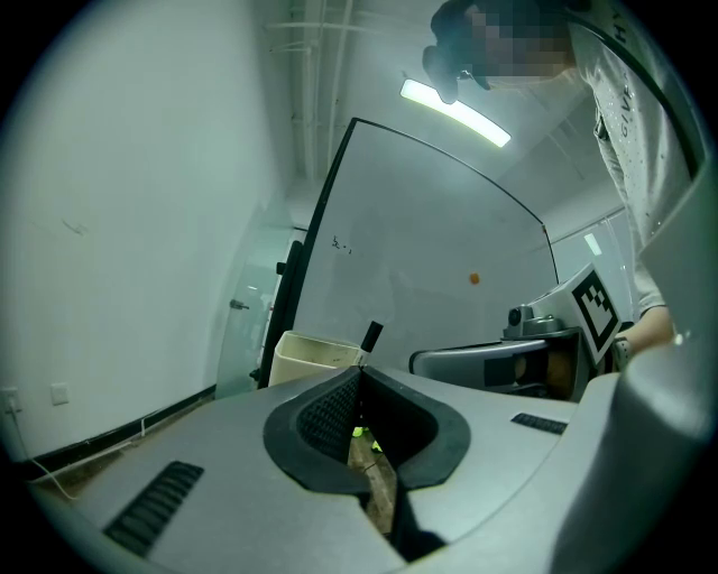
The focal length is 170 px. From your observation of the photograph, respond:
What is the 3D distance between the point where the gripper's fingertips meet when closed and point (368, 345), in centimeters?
10.9

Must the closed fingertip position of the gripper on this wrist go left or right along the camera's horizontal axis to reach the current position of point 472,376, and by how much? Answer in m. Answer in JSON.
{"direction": "right", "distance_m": 0.074}

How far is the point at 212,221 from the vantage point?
1.203m

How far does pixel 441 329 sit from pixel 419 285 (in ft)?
0.393

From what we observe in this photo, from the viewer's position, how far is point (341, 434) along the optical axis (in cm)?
8.0

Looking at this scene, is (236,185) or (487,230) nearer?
(487,230)

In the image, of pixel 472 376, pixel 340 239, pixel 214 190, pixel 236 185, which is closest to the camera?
pixel 472 376

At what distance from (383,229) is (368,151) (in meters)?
0.303

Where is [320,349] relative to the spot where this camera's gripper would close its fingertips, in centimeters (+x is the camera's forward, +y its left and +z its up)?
(14.2, 6.9, -4.6)

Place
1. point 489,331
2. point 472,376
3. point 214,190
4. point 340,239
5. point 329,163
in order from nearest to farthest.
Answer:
point 472,376 → point 340,239 → point 489,331 → point 214,190 → point 329,163

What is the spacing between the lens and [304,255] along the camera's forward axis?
33.9 cm

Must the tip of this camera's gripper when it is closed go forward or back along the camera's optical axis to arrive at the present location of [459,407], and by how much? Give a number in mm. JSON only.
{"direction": "back", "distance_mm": 56}

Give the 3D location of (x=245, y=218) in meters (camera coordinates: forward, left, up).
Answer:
(1.668, 1.323, 0.790)

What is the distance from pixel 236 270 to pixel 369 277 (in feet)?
6.450

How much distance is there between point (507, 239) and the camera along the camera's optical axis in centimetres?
54.2

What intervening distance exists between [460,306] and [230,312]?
2.142 m

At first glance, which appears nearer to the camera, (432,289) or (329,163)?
(432,289)

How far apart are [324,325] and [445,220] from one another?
0.455 metres

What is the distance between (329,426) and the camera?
0.233 ft

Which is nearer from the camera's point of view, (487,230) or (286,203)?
(487,230)

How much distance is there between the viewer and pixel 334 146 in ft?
7.257

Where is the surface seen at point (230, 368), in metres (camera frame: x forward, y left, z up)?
(1.628, 1.546, -0.990)

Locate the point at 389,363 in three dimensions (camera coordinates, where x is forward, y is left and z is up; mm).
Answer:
(331, -63, -162)

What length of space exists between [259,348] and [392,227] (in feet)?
8.215

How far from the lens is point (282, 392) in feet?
0.222

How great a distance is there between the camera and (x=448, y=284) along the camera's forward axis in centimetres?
41.0

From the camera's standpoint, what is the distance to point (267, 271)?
2246mm
